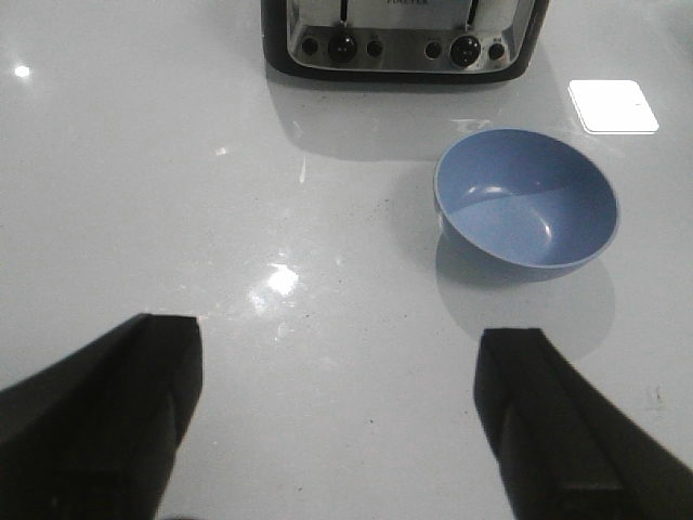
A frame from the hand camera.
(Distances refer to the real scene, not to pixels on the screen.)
the spot at (x=141, y=306) distance from the spot at (x=614, y=277) = 0.364 m
the spot at (x=547, y=27) distance from the spot at (x=82, y=77) = 0.509 m
the spot at (x=677, y=211) distance from the spot at (x=511, y=460) = 0.460 m
the spot at (x=614, y=277) distance from lens = 0.423 m
the spot at (x=141, y=306) z distance from camera = 0.389 m
camera range to the spot at (x=82, y=77) = 0.532 m
the spot at (x=511, y=460) distance from viewpoint = 0.088 m
the spot at (x=80, y=477) range from camera = 0.070 m
